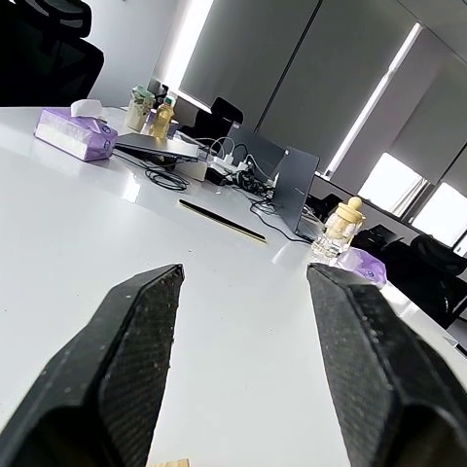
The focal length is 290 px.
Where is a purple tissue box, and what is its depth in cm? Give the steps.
Position in the image: (84, 136)
Endpoints: (69, 153), (82, 117)
Size in pixels = √((82 - 69)² + (153 - 117)²) = 38 px
Real size ≈ 6.9 cm
Distance = focal length × real size / size in pixels = 290 × 6.9 / 38 = 52.7 cm
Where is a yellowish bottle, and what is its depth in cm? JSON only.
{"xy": [160, 128], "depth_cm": 108.6}
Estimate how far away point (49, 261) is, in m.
0.27
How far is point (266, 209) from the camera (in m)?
1.04
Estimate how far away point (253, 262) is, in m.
0.53
